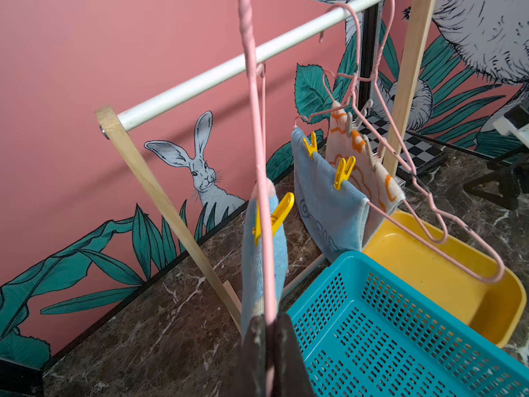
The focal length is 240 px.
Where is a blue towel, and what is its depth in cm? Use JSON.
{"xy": [333, 211], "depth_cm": 43.9}
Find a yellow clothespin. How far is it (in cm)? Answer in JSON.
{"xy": [345, 165], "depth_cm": 37.5}
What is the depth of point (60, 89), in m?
0.39
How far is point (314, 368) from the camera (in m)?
0.43
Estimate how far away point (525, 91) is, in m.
0.60
